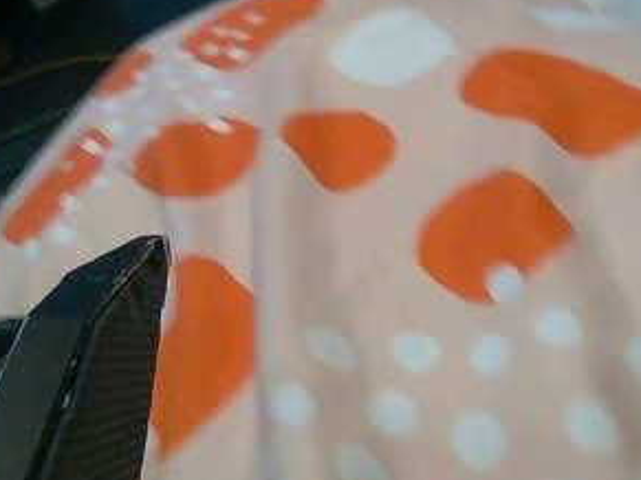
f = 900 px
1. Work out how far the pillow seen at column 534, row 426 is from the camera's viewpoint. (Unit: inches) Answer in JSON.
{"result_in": 7.8}
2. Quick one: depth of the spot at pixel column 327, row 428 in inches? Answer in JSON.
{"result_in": 8.3}
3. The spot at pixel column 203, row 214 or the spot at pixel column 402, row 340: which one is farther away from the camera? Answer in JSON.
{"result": "spot at pixel column 203, row 214"}
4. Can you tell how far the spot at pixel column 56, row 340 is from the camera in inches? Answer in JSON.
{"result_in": 3.4}
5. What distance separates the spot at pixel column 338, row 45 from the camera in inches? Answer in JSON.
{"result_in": 13.1}
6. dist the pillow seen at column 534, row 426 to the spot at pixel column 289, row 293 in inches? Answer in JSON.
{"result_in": 3.0}
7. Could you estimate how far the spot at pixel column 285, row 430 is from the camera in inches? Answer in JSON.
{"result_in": 8.4}
